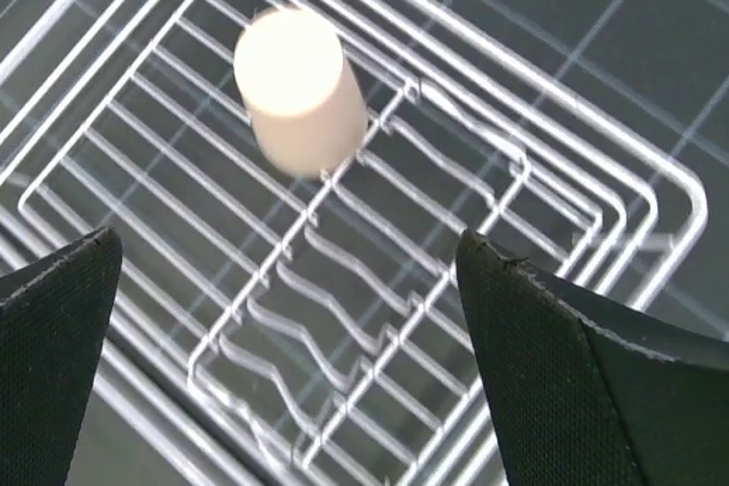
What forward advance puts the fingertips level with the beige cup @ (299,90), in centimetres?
14.0 centimetres
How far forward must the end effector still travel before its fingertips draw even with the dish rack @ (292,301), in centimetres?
11.5 centimetres
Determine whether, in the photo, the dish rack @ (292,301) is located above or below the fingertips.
below
